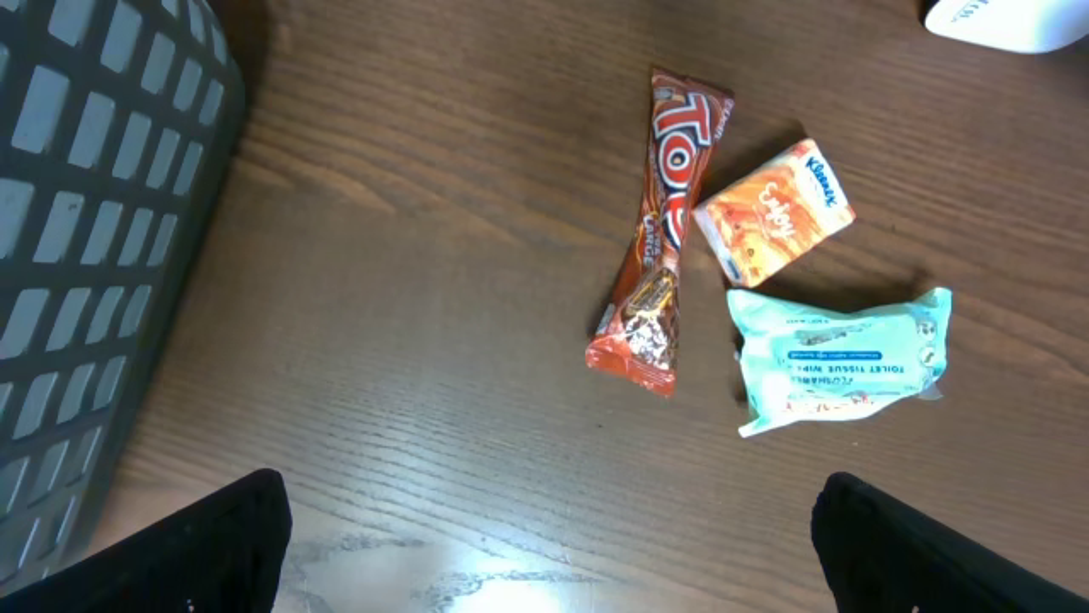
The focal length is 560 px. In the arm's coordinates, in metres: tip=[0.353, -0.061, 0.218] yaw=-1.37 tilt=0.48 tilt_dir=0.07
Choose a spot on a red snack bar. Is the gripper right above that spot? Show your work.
Red snack bar: at (633, 346)
Spot straight below the gripper: (519, 371)
Gap right in the picture ≈ 0.061 m
Gap up in the picture ≈ 0.016 m
Picture right, in the arm's axes = (cos(yaw), sin(yaw)) = (cos(-1.37), sin(-1.37)) = (0.199, -0.980)
Picture up, in the arm's axes = (-sin(yaw), cos(yaw)) = (0.980, 0.199)
Move = gap right × picture right + gap up × picture up = 0.061 × (0.199, -0.980) + 0.016 × (0.980, 0.199) = (0.028, -0.057) m
Target = tip + move = (0.353, -0.061) + (0.028, -0.057) = (0.381, -0.118) m
Distance to move = √(0.028² + (-0.057)²) = 0.064 m
Lined up (within 0.02 m)? 0.064 ≥ 0.02, so no
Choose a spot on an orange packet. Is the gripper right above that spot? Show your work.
Orange packet: at (766, 220)
Spot straight below the gripper: (519, 371)
Gap right in the picture ≈ 0.131 m
Gap up in the picture ≈ 0.086 m
Picture right, in the arm's axes = (cos(yaw), sin(yaw)) = (cos(-1.37), sin(-1.37)) = (0.199, -0.980)
Picture up, in the arm's axes = (-sin(yaw), cos(yaw)) = (0.980, 0.199)
Move = gap right × picture right + gap up × picture up = 0.131 × (0.199, -0.980) + 0.086 × (0.980, 0.199) = (0.110, -0.111) m
Target = tip + move = (0.353, -0.061) + (0.110, -0.111) = (0.463, -0.172) m
Distance to move = √(0.110² + (-0.111)²) = 0.156 m
Lined up (within 0.02 m)? 0.156 ≥ 0.02, so no
